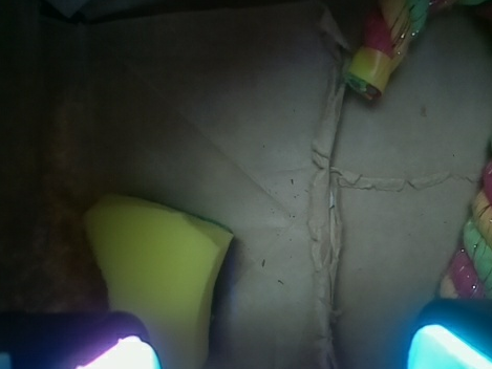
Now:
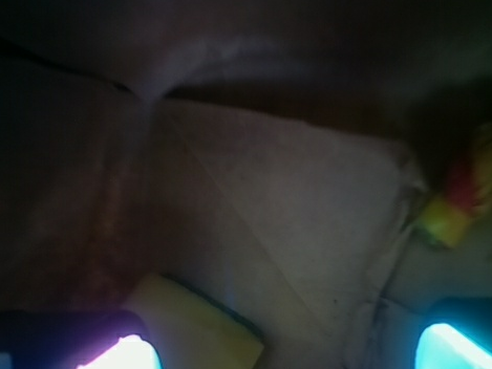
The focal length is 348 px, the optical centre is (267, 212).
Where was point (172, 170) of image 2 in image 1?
[115, 92]
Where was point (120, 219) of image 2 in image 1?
[72, 152]
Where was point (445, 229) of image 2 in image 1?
[371, 73]
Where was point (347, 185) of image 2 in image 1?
[280, 67]
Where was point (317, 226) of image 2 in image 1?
[260, 111]
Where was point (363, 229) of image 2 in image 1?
[302, 103]
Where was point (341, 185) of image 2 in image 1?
[274, 68]
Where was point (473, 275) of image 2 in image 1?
[411, 124]
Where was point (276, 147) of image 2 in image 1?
[208, 48]
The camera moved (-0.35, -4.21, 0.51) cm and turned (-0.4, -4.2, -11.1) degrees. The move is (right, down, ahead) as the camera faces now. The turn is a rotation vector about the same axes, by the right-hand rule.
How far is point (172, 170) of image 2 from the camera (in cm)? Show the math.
In image 1: (115, 92)
Lens distortion: small
With the camera's turn undone = (115, 92) rotated by (0.4, 4.2, 11.1) degrees = (169, 68)
Disparity in y = 68 - 170 = -102 px
Pixels from centre = 68 - 212 = -144 px
Depth = (focal length × move down - pixels from centre × move ahead) / disparity = (348 × (-4.21) - (-144) × 0.51) / (-102) = (-1465.08 - (-73.44)) / (-102) = -1391.64 / (-102) = 13.6 cm
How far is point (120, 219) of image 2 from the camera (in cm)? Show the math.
In image 1: (72, 152)
Lens distortion: small
With the camera's turn undone = (72, 152) rotated by (0.4, 4.2, 11.1) degrees = (118, 119)
Disparity in y = 119 - 219 = -100 px
Pixels from centre = 119 - 212 = -93 px
Depth = (focal length × move down - pixels from centre × move ahead) / disparity = (348 × (-4.21) - (-93) × 0.51) / (-100) = (-1465.08 - (-47.43)) / (-100) = -1417.65 / (-100) = 14.2 cm
